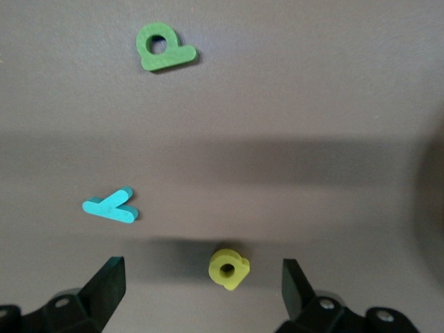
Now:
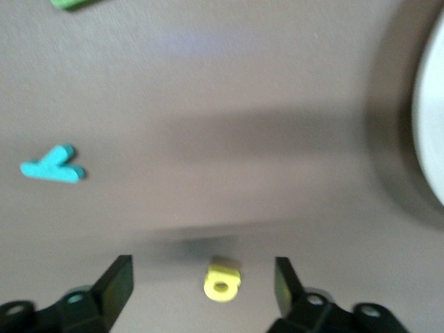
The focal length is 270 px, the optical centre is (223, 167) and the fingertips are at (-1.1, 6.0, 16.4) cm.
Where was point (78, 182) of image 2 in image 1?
[131, 222]
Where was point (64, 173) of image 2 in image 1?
[120, 213]
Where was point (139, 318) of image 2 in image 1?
out of view
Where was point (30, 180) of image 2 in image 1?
[89, 216]
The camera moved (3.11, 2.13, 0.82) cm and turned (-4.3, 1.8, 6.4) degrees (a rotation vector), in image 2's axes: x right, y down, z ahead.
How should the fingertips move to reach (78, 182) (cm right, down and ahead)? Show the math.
In image 1: (131, 222)
Lens distortion: small
With the camera's turn undone = (131, 222) rotated by (4.3, -1.8, -6.4) degrees = (128, 212)
Parallax in x = 128 - 78 = 50 px
Pixels from centre = 128 - 223 = -95 px
Depth = (focal length * move right - pixels from centre * move ahead) / parallax = (270 * 3.11 - (-95) * 0.82) / 50 = (839.7 - (-77.9)) / 50 = 917.6 / 50 = 18.4 cm
Right of the camera = (x - centre x) * depth / focal length = (78 - 223) * 18.4 / 270 = -9.9 cm
Down from the camera = (y - centre y) * depth / focal length = (182 - 167) * 18.4 / 270 = 1.0 cm
Offset = (right, down, depth) - fingertips = (-9.9, 1.0, 18.4) - (-1.1, 6.0, 16.4) = (-8.8, -5.0, 2.0) cm
Between the fingers? no
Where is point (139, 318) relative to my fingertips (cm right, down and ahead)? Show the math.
In image 1: out of view, so can't triangulate
Depth ~ 21.2 cm
Right of the camera ~ -6.7 cm
Down from the camera ~ 12.0 cm
Offset = (right, down, depth) - fingertips = (-6.7, 12.0, 21.2) - (-1.1, 6.0, 16.4) = (-5.6, 6.0, 4.8) cm
Between the fingers? no
